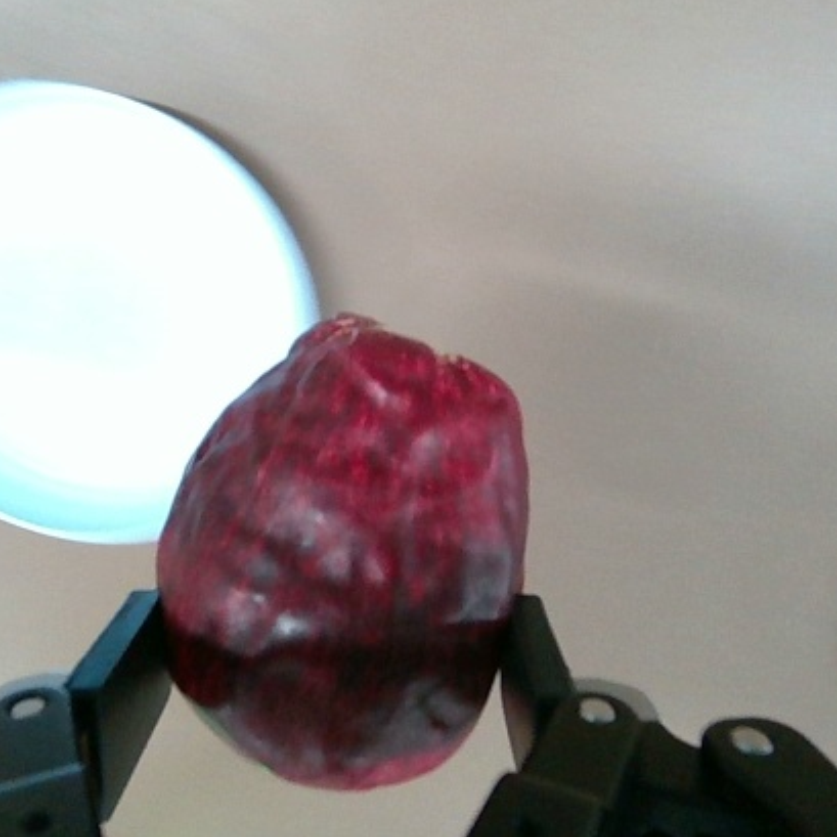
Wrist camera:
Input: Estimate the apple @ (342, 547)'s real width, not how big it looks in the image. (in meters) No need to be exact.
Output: approx. 0.06 meters
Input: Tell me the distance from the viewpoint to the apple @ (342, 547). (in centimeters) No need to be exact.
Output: approx. 12 centimeters
